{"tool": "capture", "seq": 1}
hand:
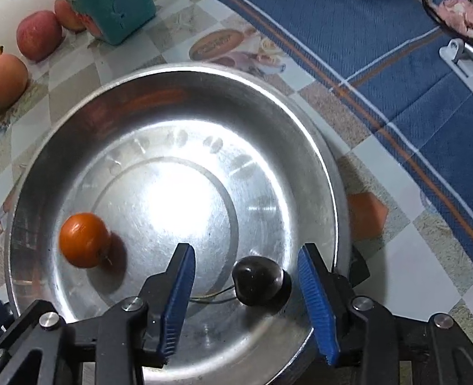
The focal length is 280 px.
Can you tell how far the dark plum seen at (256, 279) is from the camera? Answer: 137 mm
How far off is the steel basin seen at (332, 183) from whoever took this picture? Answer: 134 mm
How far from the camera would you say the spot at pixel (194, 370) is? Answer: 139 mm
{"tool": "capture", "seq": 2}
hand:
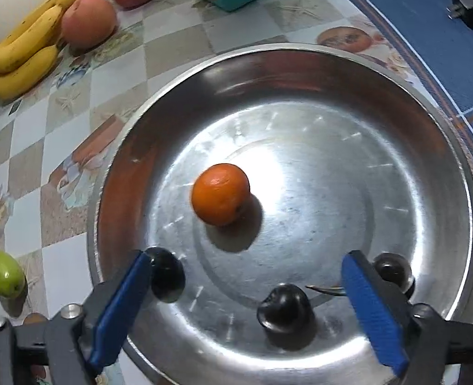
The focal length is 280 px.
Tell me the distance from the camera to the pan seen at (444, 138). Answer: 132 mm
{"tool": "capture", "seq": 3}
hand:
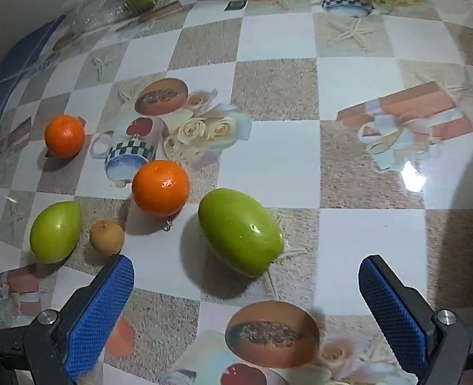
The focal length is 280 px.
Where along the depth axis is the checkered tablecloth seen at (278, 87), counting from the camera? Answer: 198 mm
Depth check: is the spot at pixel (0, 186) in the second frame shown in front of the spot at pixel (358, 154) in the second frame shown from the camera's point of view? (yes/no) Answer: no
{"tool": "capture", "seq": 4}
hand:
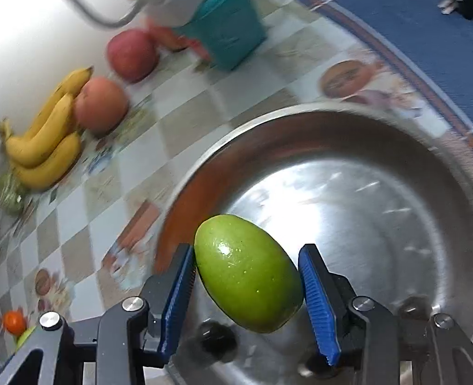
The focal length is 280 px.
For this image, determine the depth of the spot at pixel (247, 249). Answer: 105 mm
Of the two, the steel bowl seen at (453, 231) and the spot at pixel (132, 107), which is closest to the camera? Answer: the steel bowl seen at (453, 231)
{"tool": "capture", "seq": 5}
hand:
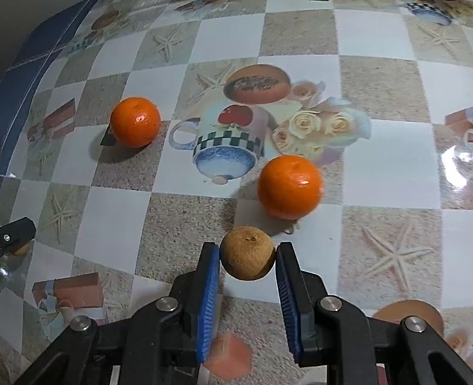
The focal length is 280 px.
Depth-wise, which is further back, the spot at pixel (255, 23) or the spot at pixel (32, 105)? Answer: the spot at pixel (32, 105)
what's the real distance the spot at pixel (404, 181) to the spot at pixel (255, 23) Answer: 192 mm
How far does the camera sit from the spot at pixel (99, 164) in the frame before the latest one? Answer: 325 mm
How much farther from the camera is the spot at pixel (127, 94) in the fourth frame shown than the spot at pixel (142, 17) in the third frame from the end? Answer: 67 mm
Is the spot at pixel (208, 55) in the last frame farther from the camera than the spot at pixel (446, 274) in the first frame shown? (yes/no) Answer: yes
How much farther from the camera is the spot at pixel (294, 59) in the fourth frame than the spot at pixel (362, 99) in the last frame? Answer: 70 mm
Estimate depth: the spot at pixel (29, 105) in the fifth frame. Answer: 317 mm
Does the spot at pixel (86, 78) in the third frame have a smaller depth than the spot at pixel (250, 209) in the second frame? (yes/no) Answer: no
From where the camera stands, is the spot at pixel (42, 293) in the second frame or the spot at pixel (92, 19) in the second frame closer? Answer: the spot at pixel (42, 293) in the second frame
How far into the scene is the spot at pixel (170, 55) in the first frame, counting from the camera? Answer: 238 mm
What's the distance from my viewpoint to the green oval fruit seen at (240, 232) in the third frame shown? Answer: 136 mm
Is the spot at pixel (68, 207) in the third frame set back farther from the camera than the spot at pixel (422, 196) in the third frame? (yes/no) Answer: yes
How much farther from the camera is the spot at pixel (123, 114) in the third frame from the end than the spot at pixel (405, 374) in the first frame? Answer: 117 mm
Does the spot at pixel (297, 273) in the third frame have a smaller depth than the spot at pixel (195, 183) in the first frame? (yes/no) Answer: yes
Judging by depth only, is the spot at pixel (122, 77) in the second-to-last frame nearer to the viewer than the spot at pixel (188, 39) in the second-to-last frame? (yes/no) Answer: no
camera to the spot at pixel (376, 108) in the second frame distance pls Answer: 163 mm
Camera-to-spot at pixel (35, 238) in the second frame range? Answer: 207 mm
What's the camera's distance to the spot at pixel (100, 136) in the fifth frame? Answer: 240 mm
